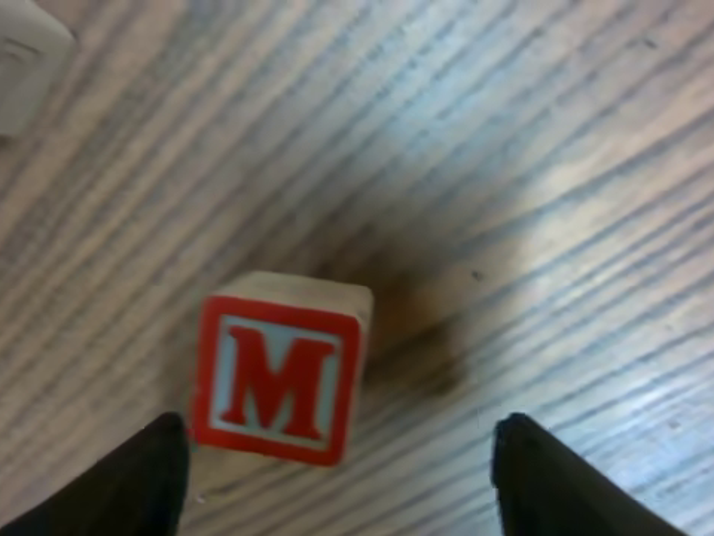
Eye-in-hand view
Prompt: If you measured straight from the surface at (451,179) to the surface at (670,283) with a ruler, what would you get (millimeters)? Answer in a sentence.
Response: The vector from the surface at (451,179) to the surface at (670,283) has a length of 53 mm.

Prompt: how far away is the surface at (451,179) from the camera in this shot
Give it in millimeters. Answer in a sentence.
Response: As far as I can tell, the surface at (451,179) is 110 mm from the camera.

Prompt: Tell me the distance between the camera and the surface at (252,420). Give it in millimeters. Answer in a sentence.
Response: From the viewpoint of this photo, the surface at (252,420) is 90 mm away.

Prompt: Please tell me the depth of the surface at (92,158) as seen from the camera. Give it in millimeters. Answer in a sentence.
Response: Relative to the camera, the surface at (92,158) sits at a depth of 117 mm.

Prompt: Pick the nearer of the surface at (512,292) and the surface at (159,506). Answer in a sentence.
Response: Comparing the surface at (512,292) with the surface at (159,506), the nearer to the camera is the surface at (159,506).

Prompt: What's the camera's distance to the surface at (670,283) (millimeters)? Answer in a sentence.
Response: The surface at (670,283) sits 109 mm from the camera.

